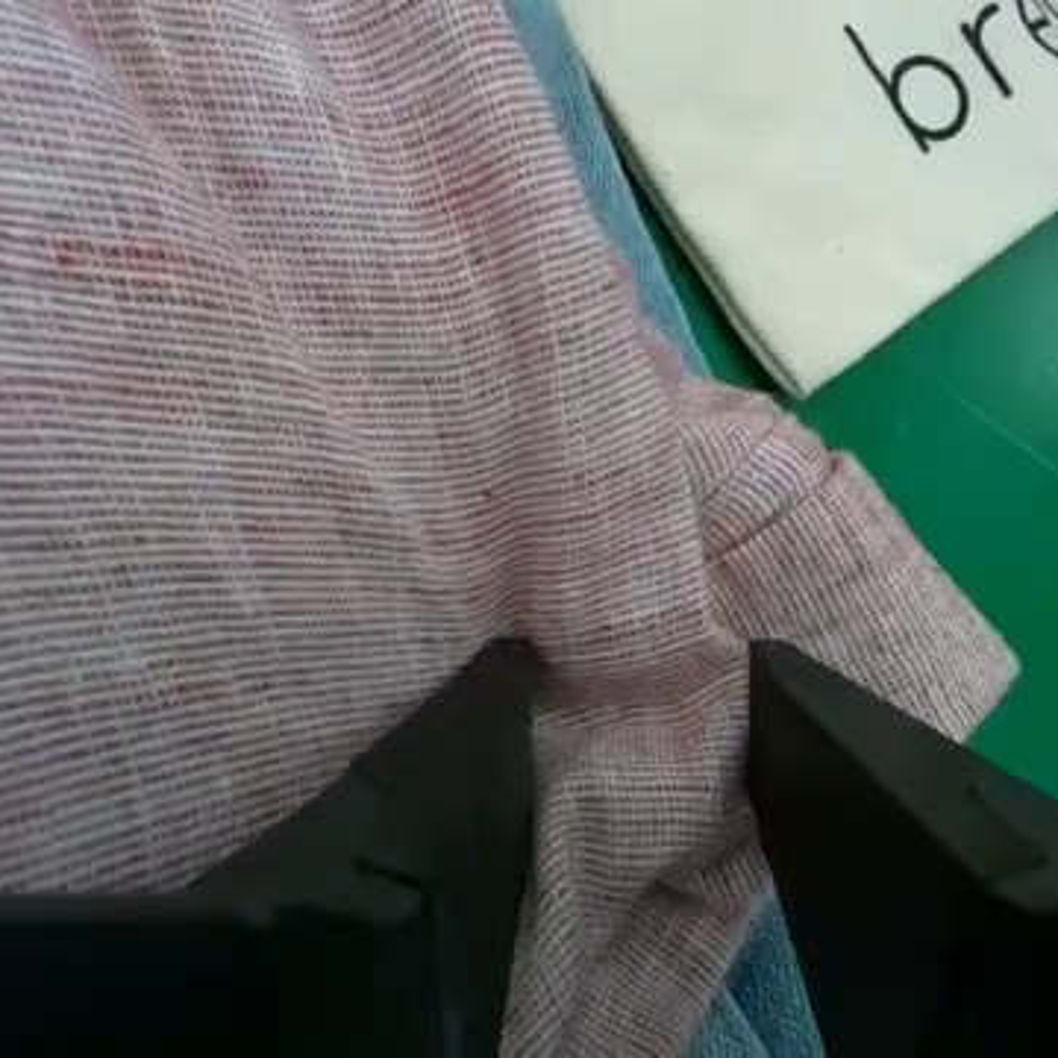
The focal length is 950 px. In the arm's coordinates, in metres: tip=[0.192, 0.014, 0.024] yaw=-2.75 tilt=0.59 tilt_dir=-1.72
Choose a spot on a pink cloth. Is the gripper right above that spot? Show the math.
Pink cloth: pixel (633, 601)
Going straight down, the gripper lands at: (638, 690)
Offset right in the picture ≈ -0.002 m
Offset up in the picture ≈ 0.011 m
Picture right, in the arm's axes = (cos(yaw), sin(yaw)) = (cos(-2.75), sin(-2.75)) = (-0.924, -0.382)
Picture up, in the arm's axes = (-sin(yaw), cos(yaw)) = (0.382, -0.924)
Move = offset right × picture right + offset up × picture up = -0.002 × (-0.924, -0.382) + 0.011 × (0.382, -0.924) = (0.006, -0.009) m
Target = tip + move = (0.192, 0.014) + (0.006, -0.009) = (0.198, 0.005) m
Length of the move = √(0.006² + (-0.009)²) = 0.011 m
Lined up (within 0.02 m)? 0.011 < 0.02, so yes
